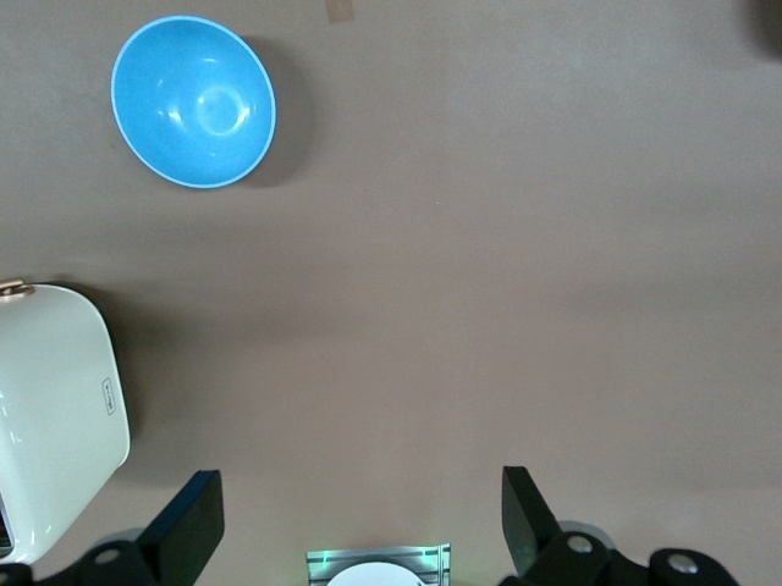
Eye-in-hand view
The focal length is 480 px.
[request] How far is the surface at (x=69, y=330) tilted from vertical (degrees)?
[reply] 4
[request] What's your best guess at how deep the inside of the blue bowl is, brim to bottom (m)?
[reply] 0.05
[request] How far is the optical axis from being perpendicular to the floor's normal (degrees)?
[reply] 71
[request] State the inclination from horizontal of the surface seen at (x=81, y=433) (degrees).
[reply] 87
